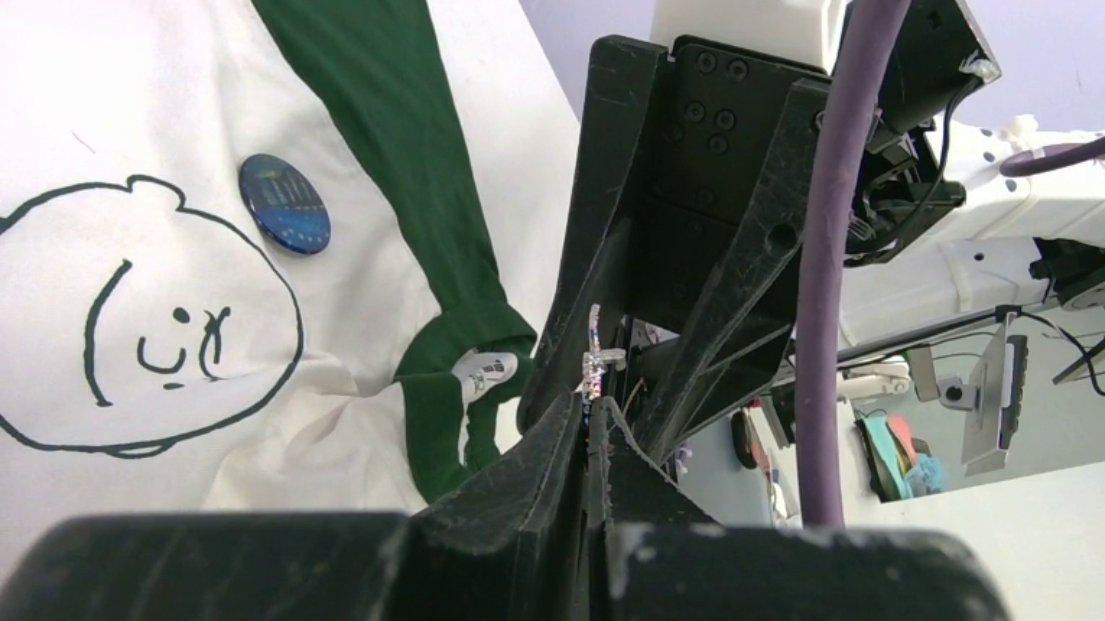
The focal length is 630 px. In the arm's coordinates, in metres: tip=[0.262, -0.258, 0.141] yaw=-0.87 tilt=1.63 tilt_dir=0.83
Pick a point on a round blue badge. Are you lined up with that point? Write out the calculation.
Round blue badge: at (282, 198)
Where the gripper would land, going straight down: (215, 525)
Gap right in the picture ~ -0.043 m (measured parallel to the ground, though from here the point appears right of the landing spot)
Gap up in the picture ~ 0.123 m
Picture right, in the arm's axes = (cos(yaw), sin(yaw)) = (cos(-0.87), sin(-0.87)) = (0.645, -0.764)
Picture up, in the arm's axes = (-sin(yaw), cos(yaw)) = (0.764, 0.645)
Move = gap right * picture right + gap up * picture up = -0.043 * (0.645, -0.764) + 0.123 * (0.764, 0.645) = (0.066, 0.112) m
Target = tip + move = (0.262, -0.258) + (0.066, 0.112) = (0.328, -0.146) m
Length of the move = sqrt(0.066**2 + 0.112**2) = 0.130 m
Lined up (within 0.02 m)? 0.130 >= 0.02, so no
